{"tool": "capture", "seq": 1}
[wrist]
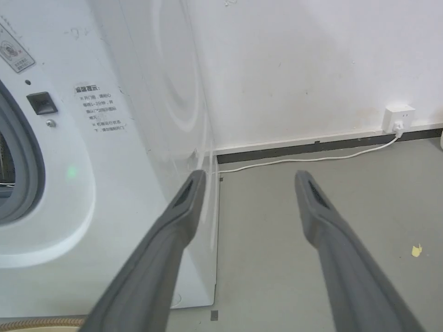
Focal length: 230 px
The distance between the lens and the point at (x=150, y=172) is 26 centimetres.
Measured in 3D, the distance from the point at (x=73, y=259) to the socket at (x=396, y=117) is 99 centimetres.
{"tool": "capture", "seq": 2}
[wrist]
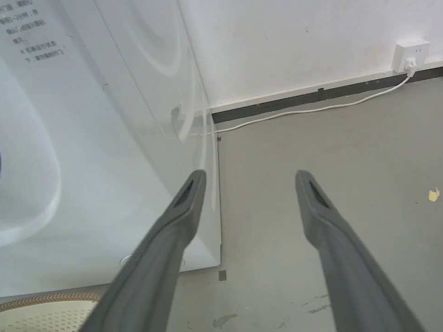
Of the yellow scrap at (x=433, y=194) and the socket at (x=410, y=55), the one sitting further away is the socket.
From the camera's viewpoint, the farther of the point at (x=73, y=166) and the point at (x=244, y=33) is the point at (x=244, y=33).
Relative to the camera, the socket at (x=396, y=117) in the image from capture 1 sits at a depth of 75 centimetres.
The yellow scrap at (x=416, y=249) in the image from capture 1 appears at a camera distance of 50 centimetres.
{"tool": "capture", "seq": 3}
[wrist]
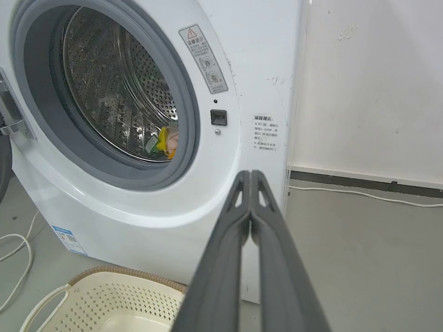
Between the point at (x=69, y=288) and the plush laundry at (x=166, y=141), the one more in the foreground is the point at (x=69, y=288).
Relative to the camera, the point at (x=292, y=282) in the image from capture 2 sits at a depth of 42 centimetres.
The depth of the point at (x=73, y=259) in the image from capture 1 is 37 centimetres.
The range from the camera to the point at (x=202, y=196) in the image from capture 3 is 40 centimetres.
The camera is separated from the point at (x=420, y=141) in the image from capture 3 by 67 centimetres.
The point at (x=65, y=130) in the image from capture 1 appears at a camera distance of 26 centimetres.
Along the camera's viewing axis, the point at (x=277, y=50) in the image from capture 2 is 66 centimetres out.
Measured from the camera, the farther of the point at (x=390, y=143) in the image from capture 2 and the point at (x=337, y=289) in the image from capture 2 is the point at (x=390, y=143) in the image from capture 2.
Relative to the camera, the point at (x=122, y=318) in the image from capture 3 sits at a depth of 55 centimetres.
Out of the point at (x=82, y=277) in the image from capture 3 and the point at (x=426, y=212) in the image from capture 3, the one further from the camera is the point at (x=426, y=212) in the image from capture 3.
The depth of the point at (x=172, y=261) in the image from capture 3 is 53 centimetres.
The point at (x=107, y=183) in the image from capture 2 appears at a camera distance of 27 centimetres.
